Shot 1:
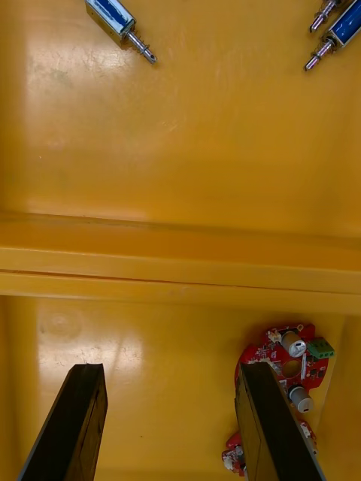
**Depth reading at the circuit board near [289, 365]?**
0.267 m

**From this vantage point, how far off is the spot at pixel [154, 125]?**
0.215 m

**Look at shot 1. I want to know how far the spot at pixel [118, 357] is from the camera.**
0.266 m

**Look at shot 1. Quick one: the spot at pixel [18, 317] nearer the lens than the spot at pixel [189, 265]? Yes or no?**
no

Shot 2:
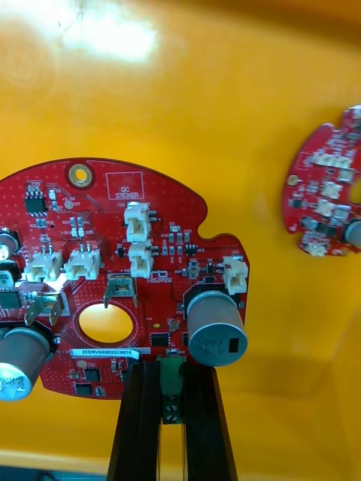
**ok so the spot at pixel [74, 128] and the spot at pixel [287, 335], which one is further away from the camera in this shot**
the spot at pixel [287, 335]

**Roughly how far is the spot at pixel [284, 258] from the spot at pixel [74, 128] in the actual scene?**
0.158 m

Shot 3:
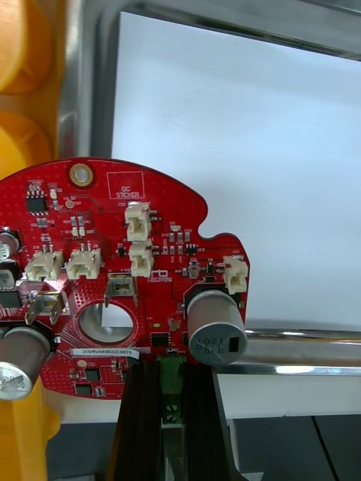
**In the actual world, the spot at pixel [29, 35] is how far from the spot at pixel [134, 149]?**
0.084 m

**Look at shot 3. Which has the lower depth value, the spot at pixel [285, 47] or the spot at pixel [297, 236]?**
the spot at pixel [285, 47]

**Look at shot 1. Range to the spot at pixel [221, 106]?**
0.212 m

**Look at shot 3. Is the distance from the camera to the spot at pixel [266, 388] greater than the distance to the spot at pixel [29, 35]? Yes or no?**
yes

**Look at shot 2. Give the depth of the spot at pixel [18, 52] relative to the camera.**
0.153 m

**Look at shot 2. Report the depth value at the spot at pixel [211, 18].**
0.150 m

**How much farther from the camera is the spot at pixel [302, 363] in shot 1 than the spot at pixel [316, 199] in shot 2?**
0.091 m

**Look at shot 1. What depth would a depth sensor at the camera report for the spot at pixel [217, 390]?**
0.277 m

